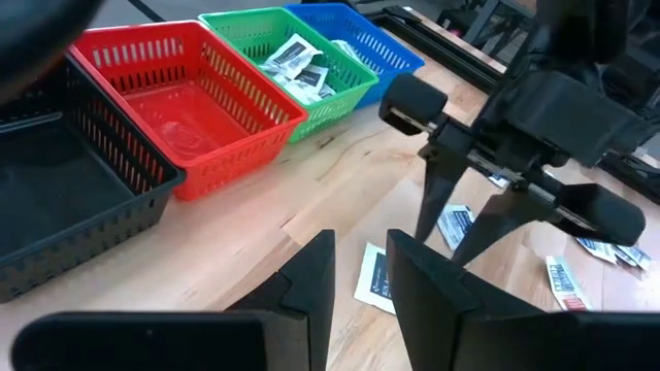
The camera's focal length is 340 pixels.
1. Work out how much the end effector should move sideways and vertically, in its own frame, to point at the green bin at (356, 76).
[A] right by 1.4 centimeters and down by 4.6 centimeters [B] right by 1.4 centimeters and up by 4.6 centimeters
B
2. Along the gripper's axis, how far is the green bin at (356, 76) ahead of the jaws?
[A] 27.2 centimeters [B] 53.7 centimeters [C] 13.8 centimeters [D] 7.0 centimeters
A
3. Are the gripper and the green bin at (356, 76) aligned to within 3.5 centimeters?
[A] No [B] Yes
A
